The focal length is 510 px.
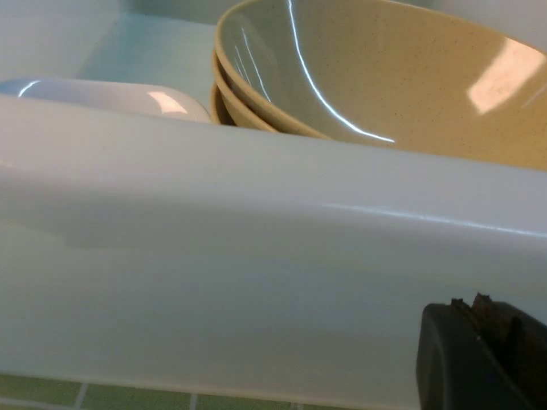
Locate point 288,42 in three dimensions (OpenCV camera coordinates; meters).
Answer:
(0.010, -0.102, 0.327)

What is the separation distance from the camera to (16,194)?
128mm

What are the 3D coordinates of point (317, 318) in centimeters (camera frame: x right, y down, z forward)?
(1.4, 3.5, 16.0)

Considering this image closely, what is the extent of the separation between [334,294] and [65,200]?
78 mm

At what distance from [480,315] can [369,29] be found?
28.3 cm

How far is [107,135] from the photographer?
0.13 m

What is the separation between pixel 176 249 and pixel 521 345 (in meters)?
0.09

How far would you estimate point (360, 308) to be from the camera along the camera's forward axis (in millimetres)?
154

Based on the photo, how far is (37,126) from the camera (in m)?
0.13

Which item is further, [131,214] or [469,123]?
[469,123]

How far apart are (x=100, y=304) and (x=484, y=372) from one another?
0.388ft

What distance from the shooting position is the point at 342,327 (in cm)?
16.3

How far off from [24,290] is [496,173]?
145 mm

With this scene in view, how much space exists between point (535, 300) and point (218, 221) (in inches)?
3.62

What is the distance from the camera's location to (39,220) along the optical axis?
5.29 inches

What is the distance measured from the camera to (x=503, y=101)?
0.34 m

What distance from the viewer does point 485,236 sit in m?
0.13

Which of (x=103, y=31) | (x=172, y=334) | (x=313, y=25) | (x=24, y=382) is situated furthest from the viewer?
(x=103, y=31)

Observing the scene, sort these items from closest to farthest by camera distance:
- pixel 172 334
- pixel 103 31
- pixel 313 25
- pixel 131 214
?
pixel 131 214, pixel 172 334, pixel 313 25, pixel 103 31

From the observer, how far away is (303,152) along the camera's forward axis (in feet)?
0.45

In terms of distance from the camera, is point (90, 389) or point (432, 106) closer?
point (90, 389)

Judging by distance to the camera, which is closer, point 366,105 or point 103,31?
point 366,105

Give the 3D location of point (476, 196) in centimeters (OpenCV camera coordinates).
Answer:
(5.4, -0.2, 13.8)
